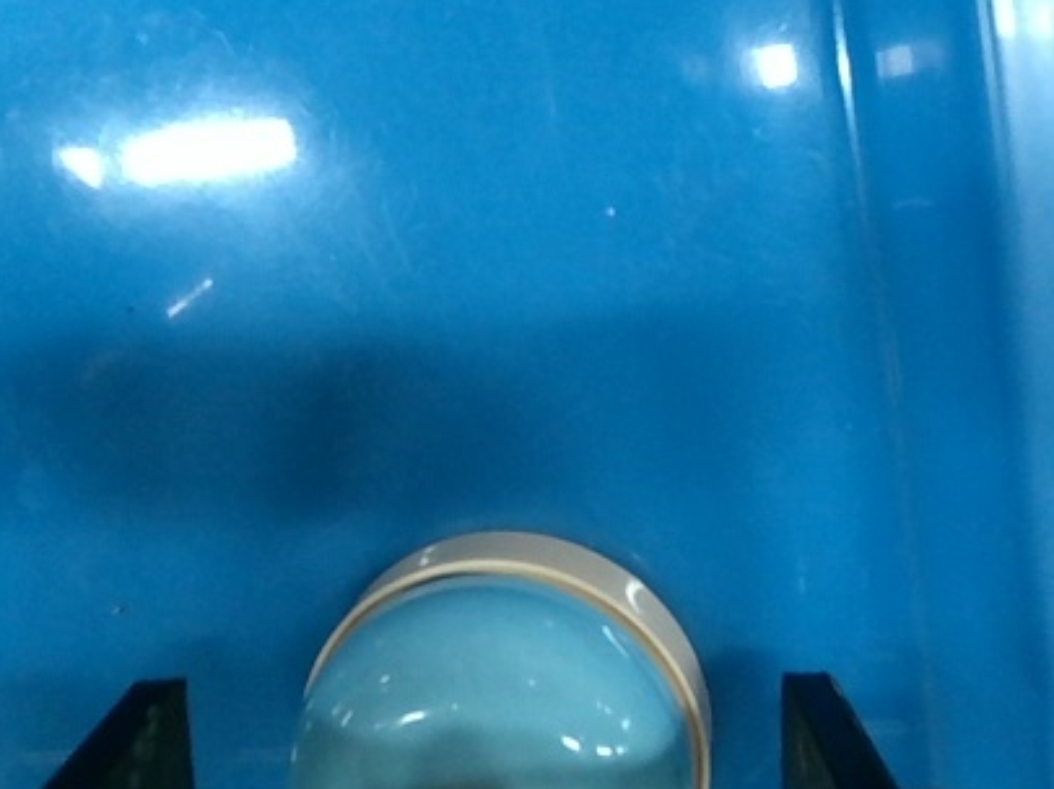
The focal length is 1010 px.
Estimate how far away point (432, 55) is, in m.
0.16
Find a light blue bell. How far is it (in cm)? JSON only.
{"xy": [502, 751], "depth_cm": 13.4}
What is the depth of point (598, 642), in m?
0.14
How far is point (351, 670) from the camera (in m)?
0.15
